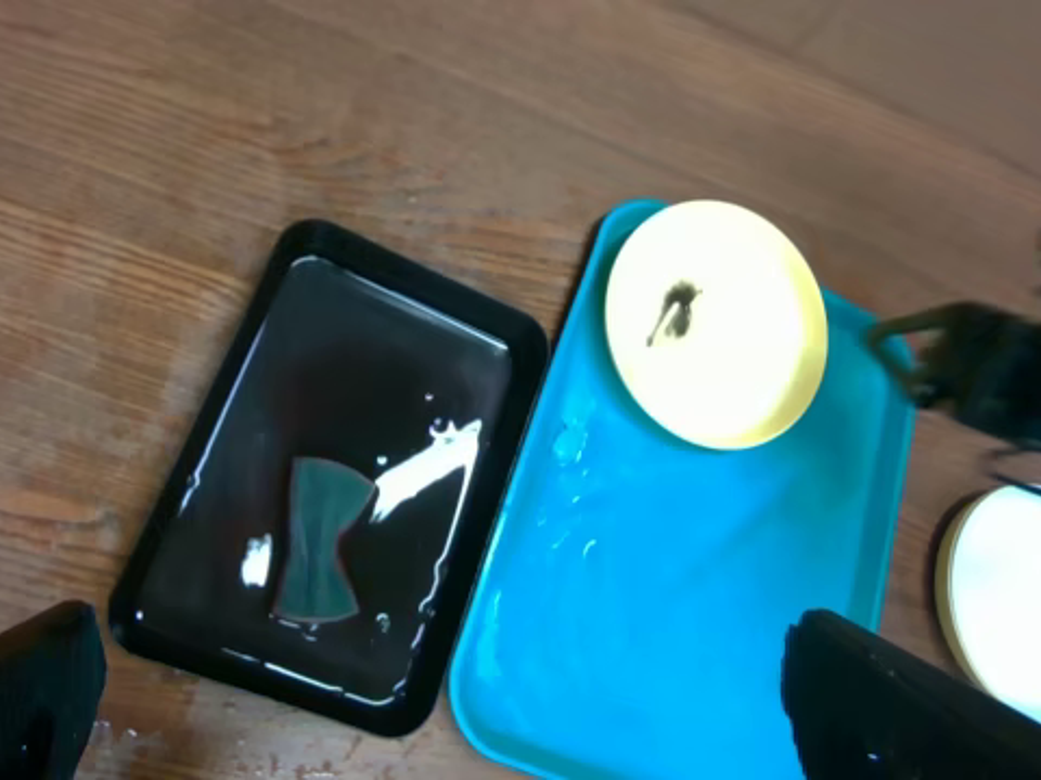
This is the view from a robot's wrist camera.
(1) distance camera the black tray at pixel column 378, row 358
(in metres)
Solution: 0.46m
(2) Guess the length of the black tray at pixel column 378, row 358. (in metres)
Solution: 0.29m
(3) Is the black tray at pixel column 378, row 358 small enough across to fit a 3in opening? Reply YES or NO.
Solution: NO
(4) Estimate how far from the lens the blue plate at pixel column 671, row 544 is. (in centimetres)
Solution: 50cm
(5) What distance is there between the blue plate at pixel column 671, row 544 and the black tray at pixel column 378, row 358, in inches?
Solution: 10in
